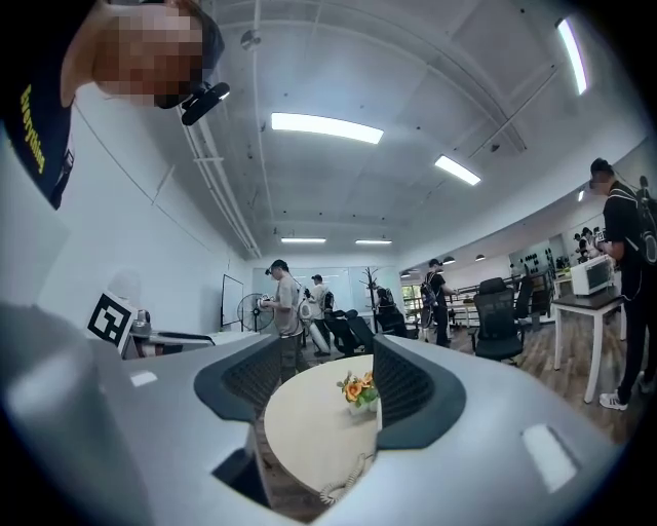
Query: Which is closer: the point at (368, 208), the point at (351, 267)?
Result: point at (368, 208)
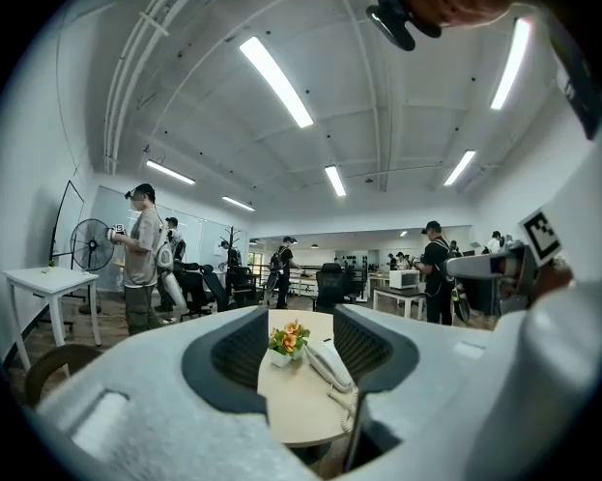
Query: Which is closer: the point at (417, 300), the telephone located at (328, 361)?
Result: telephone located at (328, 361)
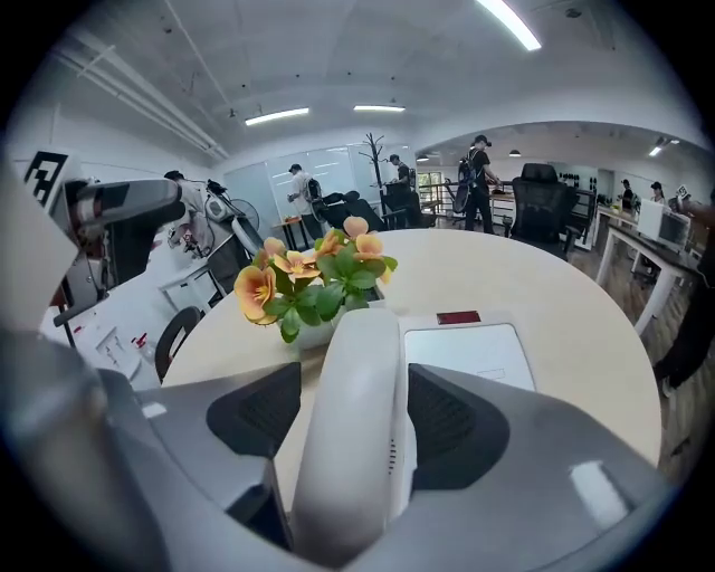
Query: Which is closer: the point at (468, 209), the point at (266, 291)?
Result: point at (266, 291)
